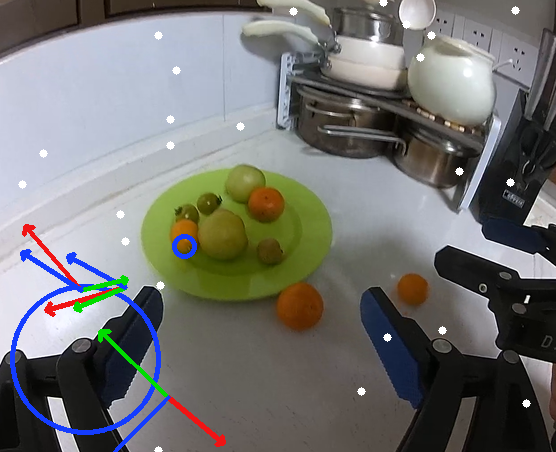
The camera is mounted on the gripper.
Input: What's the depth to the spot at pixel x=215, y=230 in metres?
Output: 0.259 meters
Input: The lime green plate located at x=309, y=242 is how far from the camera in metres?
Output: 0.301 meters
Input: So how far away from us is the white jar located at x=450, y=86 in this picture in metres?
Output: 0.295 meters
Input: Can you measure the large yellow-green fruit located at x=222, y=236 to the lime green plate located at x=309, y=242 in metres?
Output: 0.098 meters
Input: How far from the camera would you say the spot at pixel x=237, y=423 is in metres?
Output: 0.168 meters
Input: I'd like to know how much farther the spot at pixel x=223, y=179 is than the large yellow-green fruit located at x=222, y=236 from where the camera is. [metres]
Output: 0.120 meters
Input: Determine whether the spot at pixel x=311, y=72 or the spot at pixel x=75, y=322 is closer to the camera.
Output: the spot at pixel x=75, y=322
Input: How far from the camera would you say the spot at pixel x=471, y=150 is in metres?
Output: 0.370 meters
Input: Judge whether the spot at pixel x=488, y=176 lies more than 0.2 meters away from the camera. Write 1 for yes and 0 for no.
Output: 1
